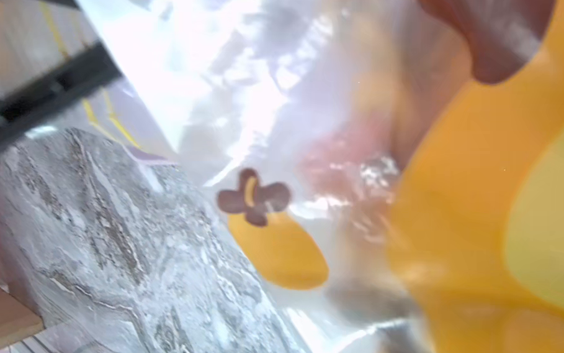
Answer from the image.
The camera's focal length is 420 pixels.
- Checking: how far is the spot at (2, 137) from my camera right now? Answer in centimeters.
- About 11.3 cm from the camera.
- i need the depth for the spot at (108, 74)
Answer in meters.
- It's 0.115 m away.
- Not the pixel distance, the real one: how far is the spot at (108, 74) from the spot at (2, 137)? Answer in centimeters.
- The distance is about 3.0 cm.
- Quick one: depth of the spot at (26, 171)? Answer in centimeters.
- 49.6 cm or so.
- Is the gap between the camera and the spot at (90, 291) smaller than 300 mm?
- No
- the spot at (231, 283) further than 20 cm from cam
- Yes
